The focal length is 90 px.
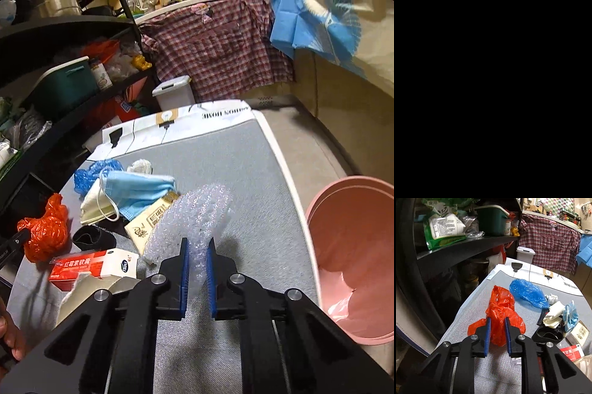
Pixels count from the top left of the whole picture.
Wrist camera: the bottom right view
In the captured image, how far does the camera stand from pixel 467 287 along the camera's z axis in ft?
1.415

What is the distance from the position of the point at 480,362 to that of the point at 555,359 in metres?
0.131

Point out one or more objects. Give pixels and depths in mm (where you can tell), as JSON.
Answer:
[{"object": "grey table", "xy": [474, 306], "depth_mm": 217}, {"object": "blue plastic bag", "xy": [528, 291], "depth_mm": 245}, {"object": "crumpled orange plastic bag", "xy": [501, 306]}, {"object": "dark shelf", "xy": [468, 244], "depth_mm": 181}]

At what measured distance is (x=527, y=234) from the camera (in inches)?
33.90

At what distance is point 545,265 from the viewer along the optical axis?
0.995m

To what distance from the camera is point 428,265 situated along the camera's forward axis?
0.342ft

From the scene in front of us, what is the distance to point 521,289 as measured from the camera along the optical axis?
9.79 inches

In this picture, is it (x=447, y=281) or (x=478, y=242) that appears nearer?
(x=478, y=242)

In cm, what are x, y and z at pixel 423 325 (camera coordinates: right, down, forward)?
(-14.9, 6.1, 14.5)

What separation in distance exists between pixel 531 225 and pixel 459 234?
3.371ft

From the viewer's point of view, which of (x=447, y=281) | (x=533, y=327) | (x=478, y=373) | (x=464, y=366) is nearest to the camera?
(x=464, y=366)

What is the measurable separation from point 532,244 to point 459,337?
1.154 meters

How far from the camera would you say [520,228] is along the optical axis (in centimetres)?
82.7

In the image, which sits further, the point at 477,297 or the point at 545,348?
the point at 477,297

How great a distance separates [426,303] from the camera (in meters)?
0.120

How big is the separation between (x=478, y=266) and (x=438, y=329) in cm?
40.2

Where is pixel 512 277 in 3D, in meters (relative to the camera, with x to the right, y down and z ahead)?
(0.072, -0.072, 0.360)

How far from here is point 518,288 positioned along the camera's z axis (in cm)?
25.1
